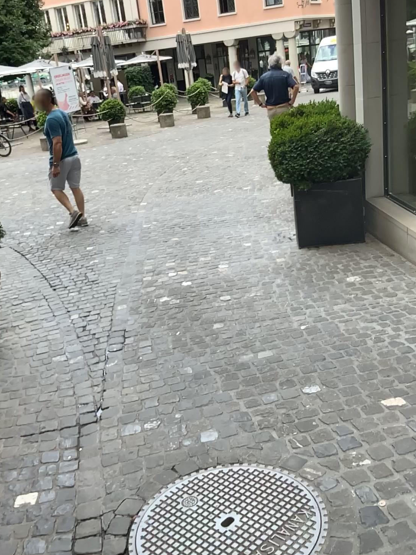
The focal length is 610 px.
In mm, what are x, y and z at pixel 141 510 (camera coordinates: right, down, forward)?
(-259, 914, 2401)

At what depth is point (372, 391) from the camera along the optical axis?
2.97 m

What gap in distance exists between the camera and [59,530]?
236 cm

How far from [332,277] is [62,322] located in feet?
6.87

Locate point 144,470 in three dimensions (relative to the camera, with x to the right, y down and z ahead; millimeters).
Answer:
(-275, 839, 2657)

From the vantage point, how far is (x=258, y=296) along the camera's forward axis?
14.7 ft

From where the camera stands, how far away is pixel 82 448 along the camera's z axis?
291 cm

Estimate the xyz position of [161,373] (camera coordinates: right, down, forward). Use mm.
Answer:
(-270, 563, 3560)

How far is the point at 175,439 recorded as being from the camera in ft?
9.37

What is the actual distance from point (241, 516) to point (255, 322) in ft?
6.15

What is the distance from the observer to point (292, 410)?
9.63ft

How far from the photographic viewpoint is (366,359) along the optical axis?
330 cm

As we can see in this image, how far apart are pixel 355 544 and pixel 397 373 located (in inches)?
48.0

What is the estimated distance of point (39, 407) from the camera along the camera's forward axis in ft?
11.0

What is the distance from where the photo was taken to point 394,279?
14.6 feet
